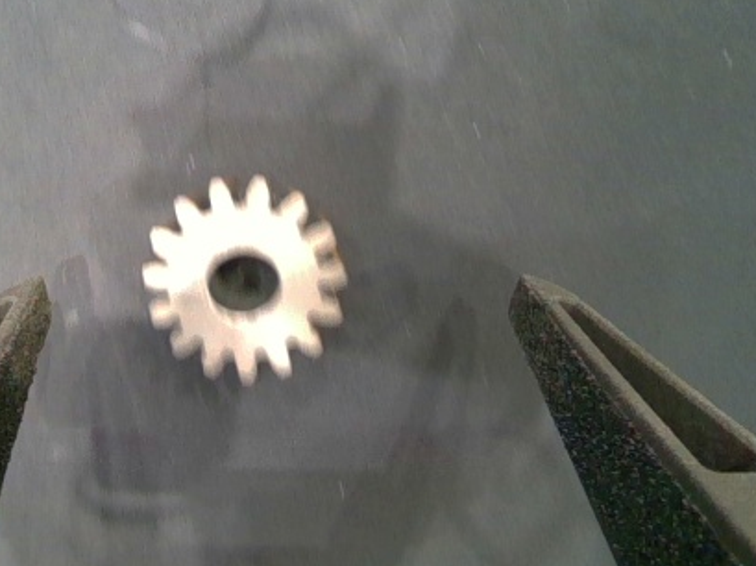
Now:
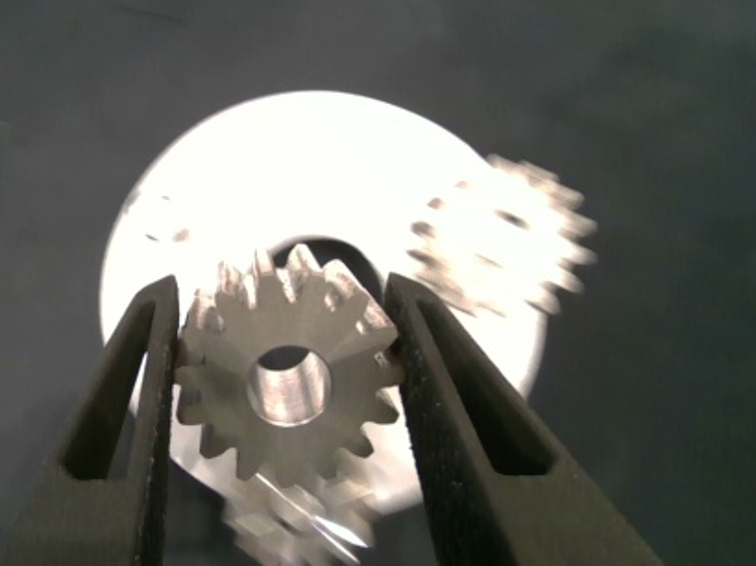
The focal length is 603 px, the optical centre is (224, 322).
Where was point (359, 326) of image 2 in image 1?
moved
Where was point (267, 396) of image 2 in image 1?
moved
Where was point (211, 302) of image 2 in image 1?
moved
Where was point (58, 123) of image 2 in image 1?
out of view
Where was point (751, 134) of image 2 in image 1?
out of view
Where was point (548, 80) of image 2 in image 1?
out of view
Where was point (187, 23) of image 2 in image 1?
out of view
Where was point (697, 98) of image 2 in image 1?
out of view
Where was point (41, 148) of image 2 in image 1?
out of view
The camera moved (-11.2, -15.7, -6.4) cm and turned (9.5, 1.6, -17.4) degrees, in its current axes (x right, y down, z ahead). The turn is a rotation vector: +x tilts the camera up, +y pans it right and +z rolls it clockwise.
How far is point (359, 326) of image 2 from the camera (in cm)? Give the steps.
Same point in image 1: it moved, so can't triangulate
Estimated depth ~ 10.5 cm
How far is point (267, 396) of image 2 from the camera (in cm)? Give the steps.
Same point in image 1: it moved, so can't triangulate
Estimated depth ~ 11.3 cm
